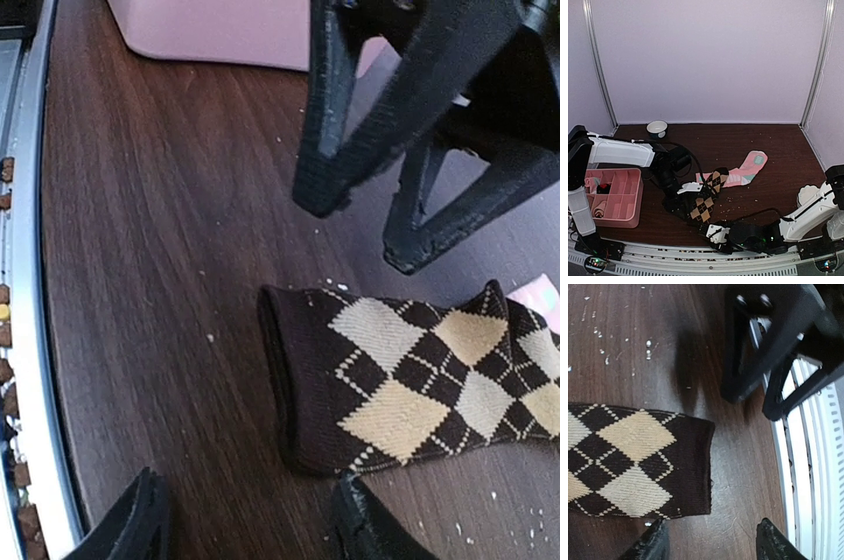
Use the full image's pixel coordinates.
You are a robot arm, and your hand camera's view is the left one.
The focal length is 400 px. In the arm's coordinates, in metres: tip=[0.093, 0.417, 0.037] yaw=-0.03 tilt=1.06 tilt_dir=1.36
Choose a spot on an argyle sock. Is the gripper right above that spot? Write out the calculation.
Argyle sock: pixel (423, 385)
Where the gripper would land: (220, 496)
Offset right in the picture ≈ 0.088 m
Offset up in the picture ≈ 0.043 m
Picture right, in the arm's axes = (cos(yaw), sin(yaw)) = (cos(-0.03), sin(-0.03)) = (1.000, -0.030)
Picture up, in the arm's axes = (-sin(yaw), cos(yaw)) = (0.030, 1.000)
Move = offset right × picture right + offset up × picture up = 0.088 × (1.000, -0.030) + 0.043 × (0.030, 1.000) = (0.089, 0.040) m
Goal = tip + move = (0.093, 0.417) + (0.089, 0.040) = (0.182, 0.457) m
Distance to move = √(0.089² + 0.040²) = 0.098 m
Lined up (within 0.02 m)? 0.098 ≥ 0.02, so no
